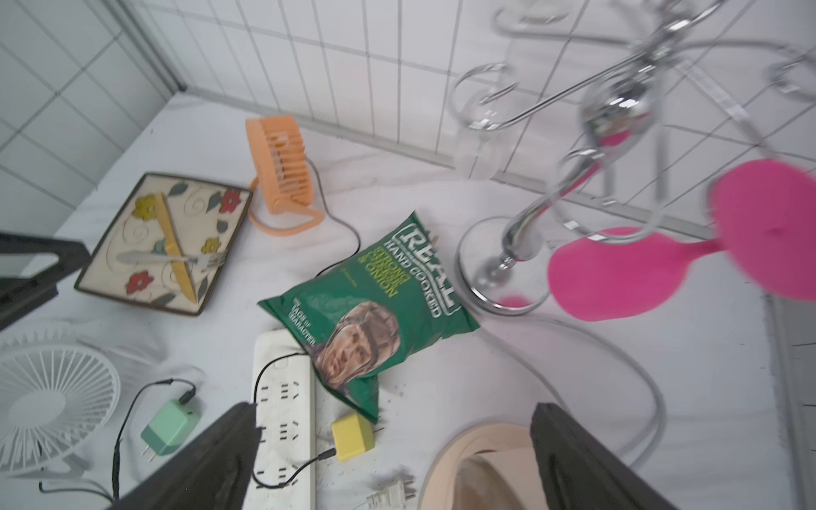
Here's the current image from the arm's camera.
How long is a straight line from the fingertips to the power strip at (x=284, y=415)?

Close to 0.322 m.

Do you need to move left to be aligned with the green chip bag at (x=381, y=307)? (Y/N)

Y

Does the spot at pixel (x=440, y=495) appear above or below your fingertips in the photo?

In the photo, the spot at pixel (x=440, y=495) is below the fingertips.

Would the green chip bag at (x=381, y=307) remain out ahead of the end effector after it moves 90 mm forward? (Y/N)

Y

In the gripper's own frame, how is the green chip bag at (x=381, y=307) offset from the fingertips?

It's 0.026 m left, 0.112 m down and 0.212 m forward in the gripper's frame.

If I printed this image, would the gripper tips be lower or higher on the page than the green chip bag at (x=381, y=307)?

The gripper tips are lower in the image.

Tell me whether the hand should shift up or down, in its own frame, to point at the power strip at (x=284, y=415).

For pointing at the power strip at (x=284, y=415), the required vertical shift in the end effector's frame is down.

